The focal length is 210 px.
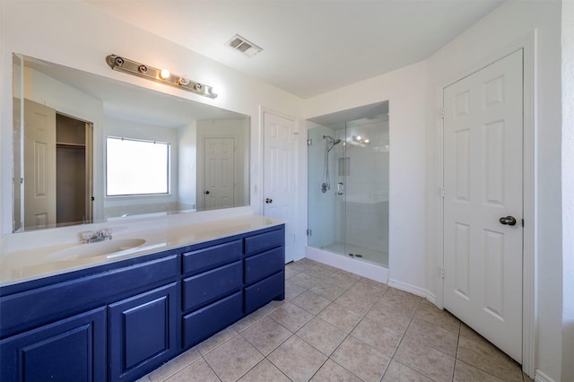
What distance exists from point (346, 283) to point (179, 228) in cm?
202

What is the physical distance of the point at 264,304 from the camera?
199 centimetres

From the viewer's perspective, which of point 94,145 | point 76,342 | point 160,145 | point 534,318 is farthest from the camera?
point 160,145

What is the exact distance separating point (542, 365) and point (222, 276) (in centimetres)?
215

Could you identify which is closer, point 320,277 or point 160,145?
point 160,145

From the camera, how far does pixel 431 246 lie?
7.14 ft

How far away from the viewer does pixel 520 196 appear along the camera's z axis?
4.65 feet

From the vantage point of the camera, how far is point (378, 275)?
2.65 meters

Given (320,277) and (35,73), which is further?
(320,277)

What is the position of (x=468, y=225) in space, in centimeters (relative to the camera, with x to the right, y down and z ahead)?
(156, 30, 179)

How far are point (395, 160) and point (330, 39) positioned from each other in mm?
1481

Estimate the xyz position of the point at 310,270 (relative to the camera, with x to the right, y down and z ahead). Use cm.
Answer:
(34, 113, 297)

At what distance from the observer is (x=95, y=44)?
156cm

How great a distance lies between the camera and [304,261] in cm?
329

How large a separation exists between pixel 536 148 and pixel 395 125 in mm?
1291

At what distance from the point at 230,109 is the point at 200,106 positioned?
1.14 ft

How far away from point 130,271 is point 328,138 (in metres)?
3.26

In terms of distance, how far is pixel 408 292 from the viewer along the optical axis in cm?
237

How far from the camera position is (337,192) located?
3.74 meters

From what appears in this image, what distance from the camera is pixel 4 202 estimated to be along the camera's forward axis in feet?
4.10

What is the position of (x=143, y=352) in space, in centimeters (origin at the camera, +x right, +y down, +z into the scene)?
(-88, 100, 129)

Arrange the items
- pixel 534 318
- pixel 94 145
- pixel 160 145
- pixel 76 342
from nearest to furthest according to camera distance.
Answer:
1. pixel 76 342
2. pixel 534 318
3. pixel 94 145
4. pixel 160 145

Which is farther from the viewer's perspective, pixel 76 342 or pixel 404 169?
pixel 404 169
